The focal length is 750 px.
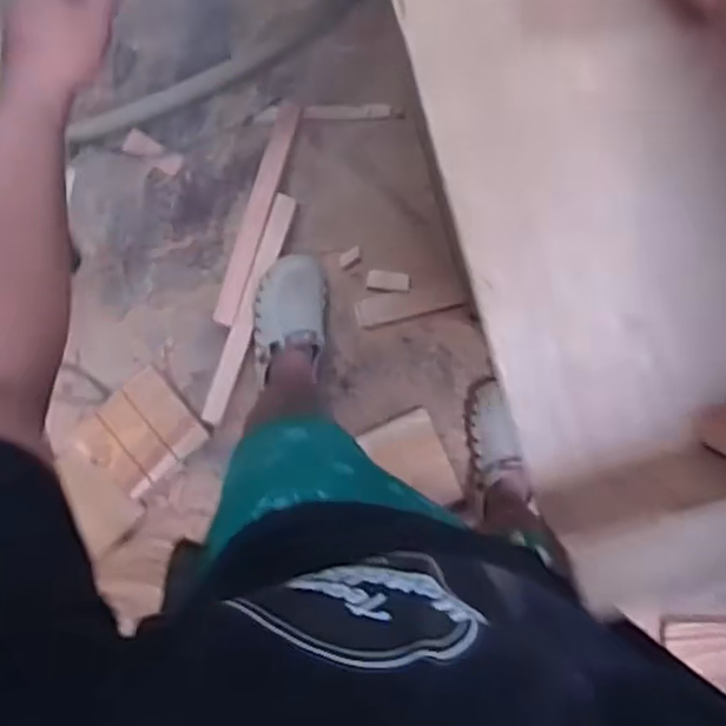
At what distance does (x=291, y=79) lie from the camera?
132.0cm

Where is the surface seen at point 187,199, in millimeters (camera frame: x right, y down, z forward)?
(-325, -305, 1382)

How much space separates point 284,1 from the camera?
1.35 m

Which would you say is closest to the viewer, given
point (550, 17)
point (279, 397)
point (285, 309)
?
point (550, 17)

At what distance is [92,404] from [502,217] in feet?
3.60

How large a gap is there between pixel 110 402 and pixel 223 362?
0.22 meters

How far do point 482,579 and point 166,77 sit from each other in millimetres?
1235

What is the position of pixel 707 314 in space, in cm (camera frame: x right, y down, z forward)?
(23.2, -3.3, 49.8)

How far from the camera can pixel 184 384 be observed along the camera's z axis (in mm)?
1427

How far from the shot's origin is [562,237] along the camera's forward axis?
0.49 metres

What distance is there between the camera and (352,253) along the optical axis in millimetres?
1364

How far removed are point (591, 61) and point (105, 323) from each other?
1.12 m

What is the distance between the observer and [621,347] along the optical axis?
1.617 feet

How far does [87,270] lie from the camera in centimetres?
139.0

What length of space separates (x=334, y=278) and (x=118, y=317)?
1.306ft

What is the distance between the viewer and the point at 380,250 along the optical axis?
1.38 m

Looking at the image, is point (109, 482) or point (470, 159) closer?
point (470, 159)

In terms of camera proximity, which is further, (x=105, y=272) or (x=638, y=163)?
(x=105, y=272)

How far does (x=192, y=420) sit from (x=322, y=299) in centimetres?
32.0

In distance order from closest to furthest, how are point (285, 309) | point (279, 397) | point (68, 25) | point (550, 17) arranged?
1. point (550, 17)
2. point (68, 25)
3. point (279, 397)
4. point (285, 309)

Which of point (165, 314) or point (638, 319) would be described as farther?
point (165, 314)

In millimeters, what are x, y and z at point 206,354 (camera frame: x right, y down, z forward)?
(-293, -20, 1431)

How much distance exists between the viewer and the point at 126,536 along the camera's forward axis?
139.0 centimetres
